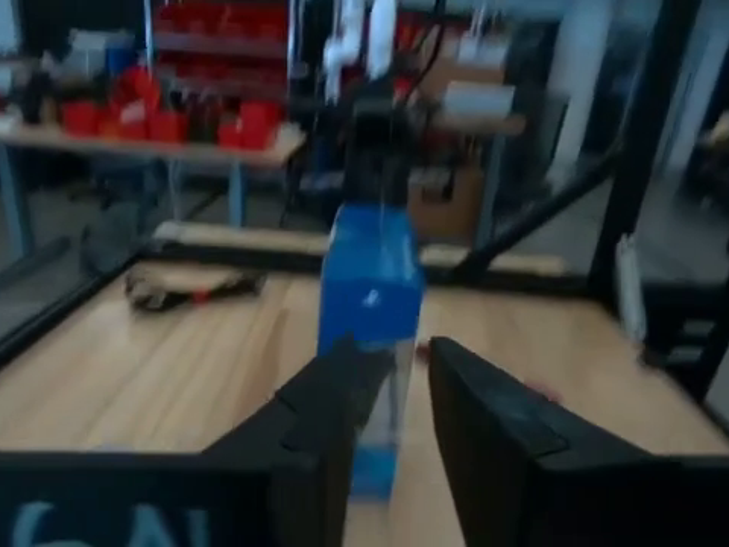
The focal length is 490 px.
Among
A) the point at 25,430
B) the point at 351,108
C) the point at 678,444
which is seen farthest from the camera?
the point at 351,108

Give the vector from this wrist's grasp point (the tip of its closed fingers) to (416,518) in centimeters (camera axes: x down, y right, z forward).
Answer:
(16.5, 3.1, 25.9)

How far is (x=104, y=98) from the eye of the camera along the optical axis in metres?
2.33

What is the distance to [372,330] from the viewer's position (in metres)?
0.31

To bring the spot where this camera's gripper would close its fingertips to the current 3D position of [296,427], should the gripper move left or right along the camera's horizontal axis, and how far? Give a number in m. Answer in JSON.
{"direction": "left", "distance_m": 0.018}

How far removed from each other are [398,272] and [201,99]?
85.00 inches

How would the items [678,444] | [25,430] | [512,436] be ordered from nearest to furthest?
1. [512,436]
2. [25,430]
3. [678,444]

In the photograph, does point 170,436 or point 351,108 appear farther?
point 351,108

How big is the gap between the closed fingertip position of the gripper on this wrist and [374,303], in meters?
0.20

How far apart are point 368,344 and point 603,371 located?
40.5 centimetres

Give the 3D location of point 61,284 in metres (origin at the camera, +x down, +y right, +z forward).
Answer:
(0.062, -1.645, 2.626)

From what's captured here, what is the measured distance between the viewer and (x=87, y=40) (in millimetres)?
4034

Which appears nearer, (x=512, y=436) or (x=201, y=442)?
(x=512, y=436)

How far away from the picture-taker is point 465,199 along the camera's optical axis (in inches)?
99.96

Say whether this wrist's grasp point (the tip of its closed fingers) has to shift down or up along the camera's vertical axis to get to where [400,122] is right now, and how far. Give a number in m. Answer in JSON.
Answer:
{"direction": "up", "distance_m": 0.192}

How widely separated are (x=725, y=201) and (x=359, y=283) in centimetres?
81.3

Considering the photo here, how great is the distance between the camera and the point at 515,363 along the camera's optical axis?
0.59 meters

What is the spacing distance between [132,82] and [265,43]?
7.094 ft

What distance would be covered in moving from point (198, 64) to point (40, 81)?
1.94 m

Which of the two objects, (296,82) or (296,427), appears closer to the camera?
(296,427)

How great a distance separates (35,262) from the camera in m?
2.78

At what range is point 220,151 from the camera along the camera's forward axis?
7.126 ft

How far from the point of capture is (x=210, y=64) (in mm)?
4143

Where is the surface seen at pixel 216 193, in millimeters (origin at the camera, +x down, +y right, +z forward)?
(-646, -1203, 3975)

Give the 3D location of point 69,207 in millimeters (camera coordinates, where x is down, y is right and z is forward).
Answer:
(-517, -2313, 3794)

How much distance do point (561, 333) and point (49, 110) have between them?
2.63 meters

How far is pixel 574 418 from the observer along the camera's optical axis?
0.229 feet
